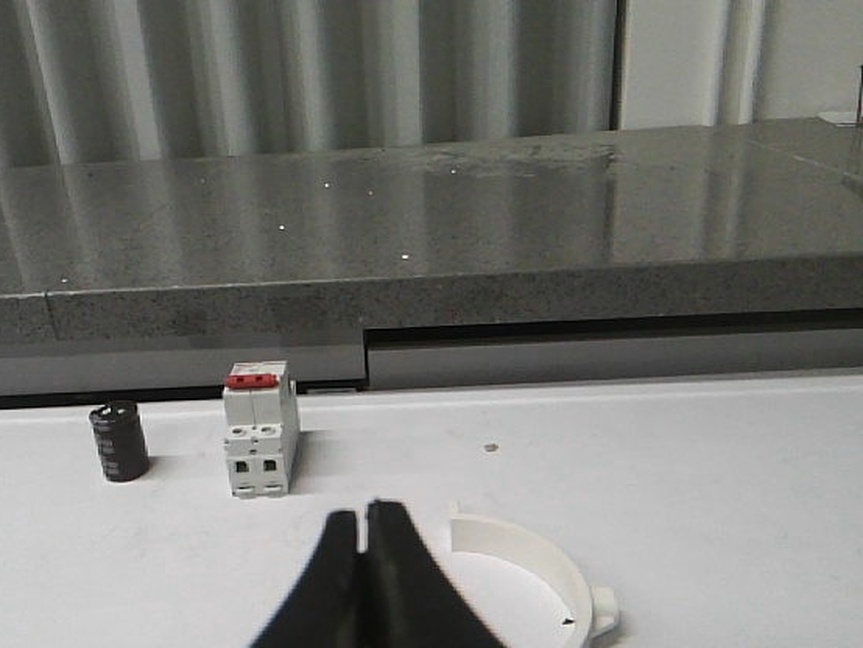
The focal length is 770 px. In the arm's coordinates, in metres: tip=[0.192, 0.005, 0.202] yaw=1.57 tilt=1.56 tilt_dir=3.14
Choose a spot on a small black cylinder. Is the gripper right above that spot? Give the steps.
Small black cylinder: at (117, 427)
Going straight down, the gripper lands: below the image
Gap right in the image ≈ -0.166 m
Gap up in the image ≈ 0.341 m
Image right, in the arm's axes = (cos(yaw), sin(yaw)) = (cos(1.57), sin(1.57)) = (0.001, 1.000)
Image up, in the arm's axes = (-sin(yaw), cos(yaw)) = (-1.000, 0.001)
Move = gap right * image right + gap up * image up = -0.166 * (0.001, 1.000) + 0.341 * (-1.000, 0.001) = (-0.341, -0.166) m
Target = tip + move = (0.192, 0.005) + (-0.341, -0.166) = (-0.149, -0.161) m
Distance to move = sqrt((-0.341)^2 + (-0.166)^2) = 0.379 m
Lined up (within 0.02 m)? 0.379 >= 0.02, so no
